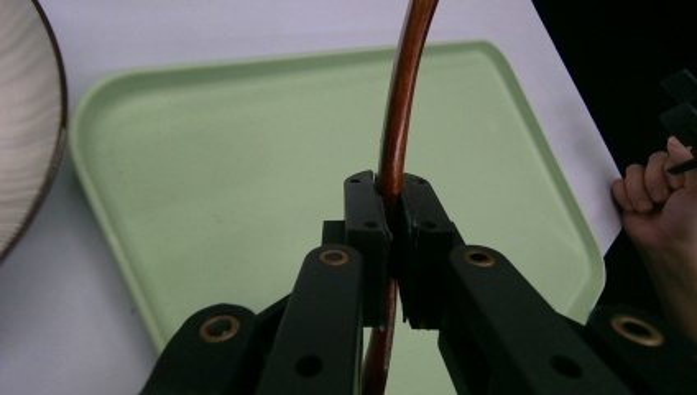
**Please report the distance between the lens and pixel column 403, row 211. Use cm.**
9.3cm

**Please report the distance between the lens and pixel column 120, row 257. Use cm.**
12.8cm

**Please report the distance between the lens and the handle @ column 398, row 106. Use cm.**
9.4cm

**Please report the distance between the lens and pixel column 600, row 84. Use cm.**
53.1cm

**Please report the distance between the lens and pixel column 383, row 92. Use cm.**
25.5cm

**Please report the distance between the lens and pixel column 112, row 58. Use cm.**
15.9cm

